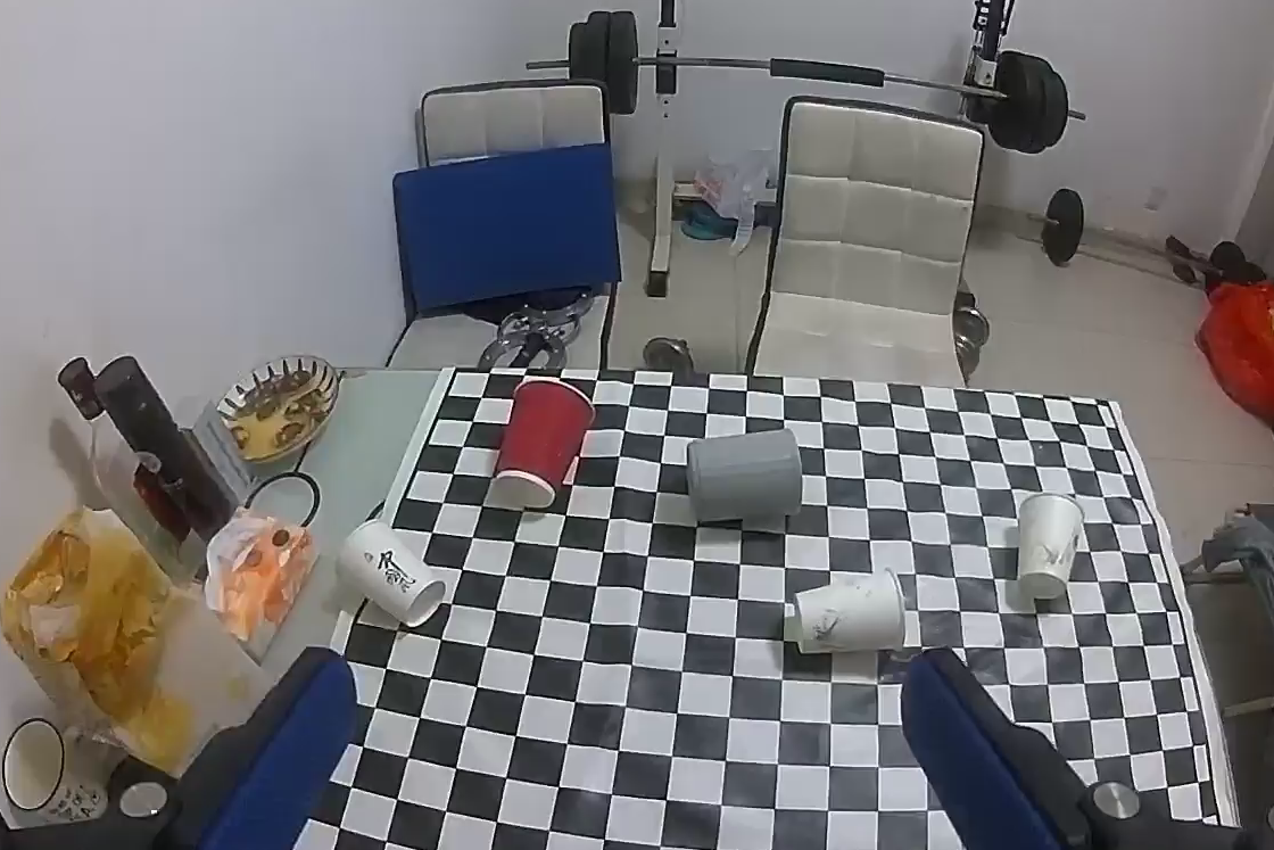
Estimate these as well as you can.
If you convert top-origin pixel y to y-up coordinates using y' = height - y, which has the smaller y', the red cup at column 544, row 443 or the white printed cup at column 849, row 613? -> The white printed cup
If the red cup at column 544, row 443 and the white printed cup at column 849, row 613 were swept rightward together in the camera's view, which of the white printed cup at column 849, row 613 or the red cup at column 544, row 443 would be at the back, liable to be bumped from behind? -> The red cup
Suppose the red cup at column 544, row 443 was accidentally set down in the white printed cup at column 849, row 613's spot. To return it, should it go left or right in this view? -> Left
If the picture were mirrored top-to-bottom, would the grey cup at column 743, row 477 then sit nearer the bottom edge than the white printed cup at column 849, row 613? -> Yes
